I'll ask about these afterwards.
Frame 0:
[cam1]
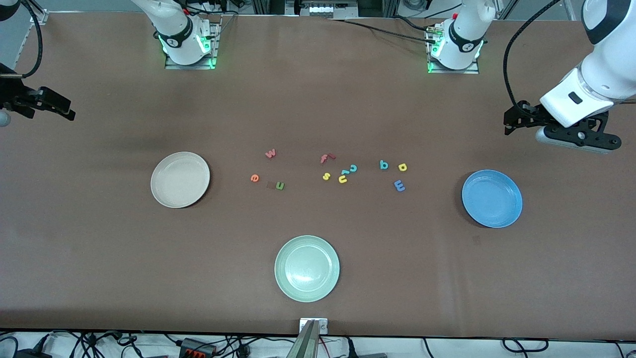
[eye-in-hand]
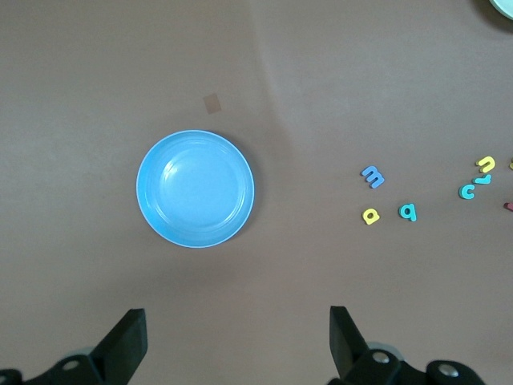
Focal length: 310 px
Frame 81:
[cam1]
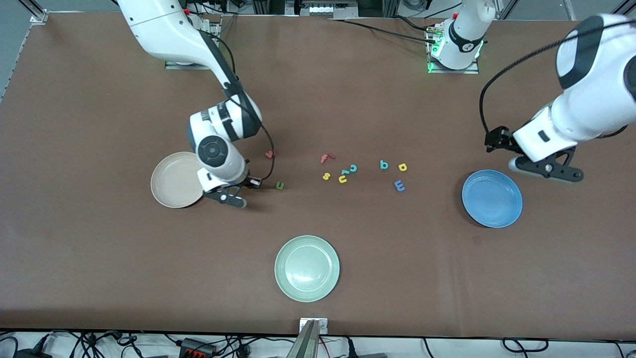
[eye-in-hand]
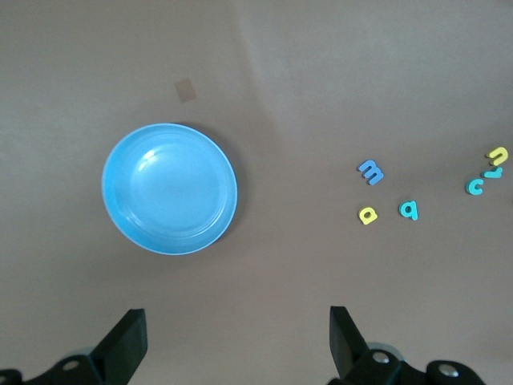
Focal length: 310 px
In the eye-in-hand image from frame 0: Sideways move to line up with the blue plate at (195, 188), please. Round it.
My estimate is 10 centimeters to the left.
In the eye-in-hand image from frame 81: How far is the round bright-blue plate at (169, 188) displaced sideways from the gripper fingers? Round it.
13 centimeters to the left or so.
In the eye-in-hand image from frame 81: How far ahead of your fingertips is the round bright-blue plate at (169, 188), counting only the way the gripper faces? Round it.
31 centimeters forward.
